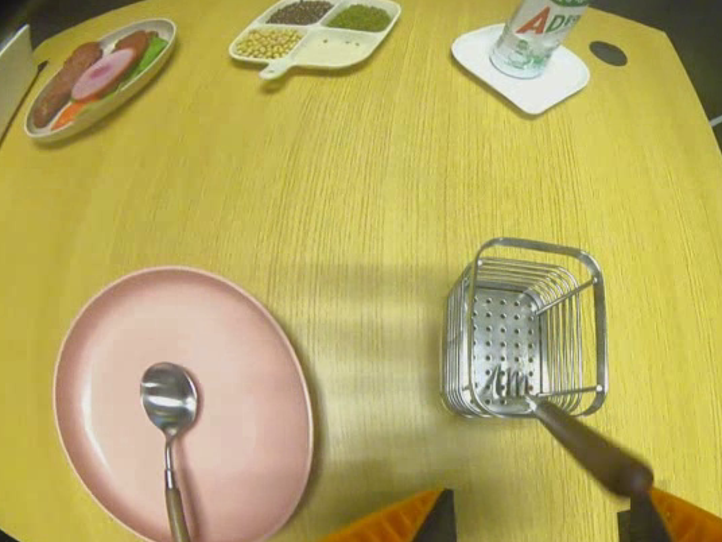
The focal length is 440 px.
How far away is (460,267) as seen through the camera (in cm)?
33.9

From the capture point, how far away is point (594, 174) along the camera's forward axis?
38.7 cm

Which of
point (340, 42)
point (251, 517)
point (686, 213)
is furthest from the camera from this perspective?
point (340, 42)

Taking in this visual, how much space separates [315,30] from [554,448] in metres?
0.535

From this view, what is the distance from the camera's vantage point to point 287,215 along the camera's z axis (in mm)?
355

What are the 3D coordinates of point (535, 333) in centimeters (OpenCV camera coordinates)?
(12.7, 5.3, 30.3)

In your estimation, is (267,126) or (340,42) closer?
(267,126)

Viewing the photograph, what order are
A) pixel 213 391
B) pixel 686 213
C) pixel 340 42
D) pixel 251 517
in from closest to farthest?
pixel 251 517 → pixel 213 391 → pixel 686 213 → pixel 340 42

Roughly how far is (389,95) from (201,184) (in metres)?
0.203

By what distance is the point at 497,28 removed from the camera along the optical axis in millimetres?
472

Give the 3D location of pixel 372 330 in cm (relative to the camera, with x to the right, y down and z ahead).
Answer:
(0.8, 4.8, 31.6)

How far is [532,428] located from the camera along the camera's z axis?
0.285 metres

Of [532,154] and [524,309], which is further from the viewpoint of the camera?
[532,154]

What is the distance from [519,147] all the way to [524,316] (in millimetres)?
200

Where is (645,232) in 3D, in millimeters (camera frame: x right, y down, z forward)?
(268, -50, 360)

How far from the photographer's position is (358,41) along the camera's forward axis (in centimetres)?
43.9

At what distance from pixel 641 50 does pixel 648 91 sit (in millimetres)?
129

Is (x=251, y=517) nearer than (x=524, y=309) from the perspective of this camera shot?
Yes

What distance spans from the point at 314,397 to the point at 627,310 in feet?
0.880

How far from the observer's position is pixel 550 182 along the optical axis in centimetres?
37.9

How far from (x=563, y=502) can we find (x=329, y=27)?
584mm

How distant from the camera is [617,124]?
0.422 metres

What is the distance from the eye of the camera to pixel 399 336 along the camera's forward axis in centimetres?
31.4
